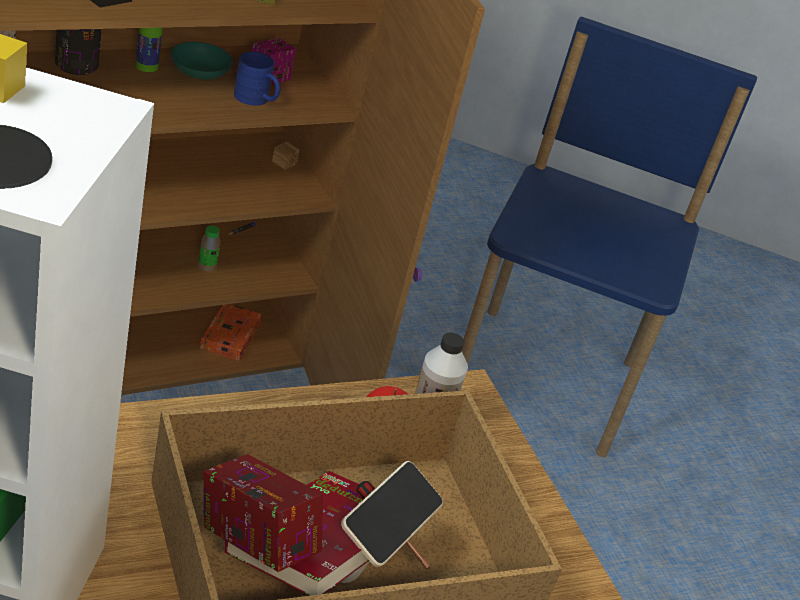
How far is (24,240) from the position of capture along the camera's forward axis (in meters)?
1.21

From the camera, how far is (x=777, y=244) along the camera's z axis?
3987mm

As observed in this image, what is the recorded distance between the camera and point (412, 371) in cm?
318.6

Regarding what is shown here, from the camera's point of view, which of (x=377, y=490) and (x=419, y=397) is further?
(x=419, y=397)

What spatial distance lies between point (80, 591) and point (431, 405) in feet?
1.61

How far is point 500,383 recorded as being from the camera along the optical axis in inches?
126.83

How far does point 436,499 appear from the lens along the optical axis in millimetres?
1569

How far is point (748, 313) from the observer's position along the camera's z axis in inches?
145.93

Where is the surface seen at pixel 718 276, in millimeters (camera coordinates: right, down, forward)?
(934, -69, 3829)

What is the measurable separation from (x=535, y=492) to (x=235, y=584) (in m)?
0.44

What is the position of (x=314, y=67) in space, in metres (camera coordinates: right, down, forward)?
(-0.185, -0.504, 2.831)

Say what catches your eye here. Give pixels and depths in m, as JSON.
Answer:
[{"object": "box", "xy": [263, 511], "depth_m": 1.400}]

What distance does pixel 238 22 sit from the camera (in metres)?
2.44

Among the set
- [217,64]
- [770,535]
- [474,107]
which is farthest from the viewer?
[474,107]

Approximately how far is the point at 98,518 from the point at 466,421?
19.31 inches

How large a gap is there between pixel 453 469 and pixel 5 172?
0.86 meters

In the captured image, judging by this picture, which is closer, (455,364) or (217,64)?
(455,364)

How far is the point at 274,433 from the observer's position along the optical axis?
1613 millimetres
